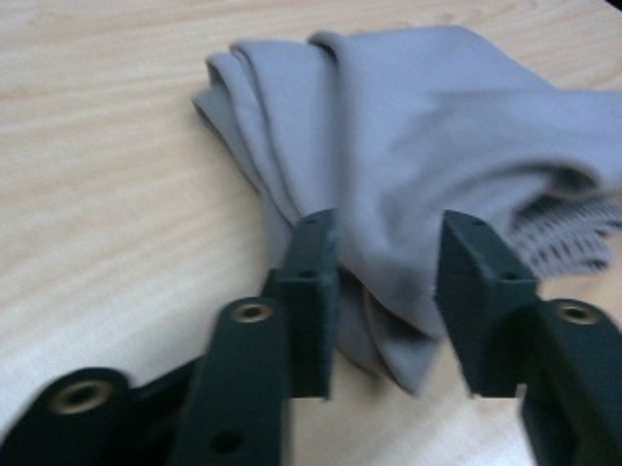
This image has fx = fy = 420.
1. Guess how far the cloth at column 442, row 125 is from the lens.
15.3 cm
2. Who is nearer to the camera, point column 18, row 171 or point column 191, row 439?
point column 191, row 439
3. Pick the nearer of point column 510, row 33 and point column 241, row 257.
point column 241, row 257
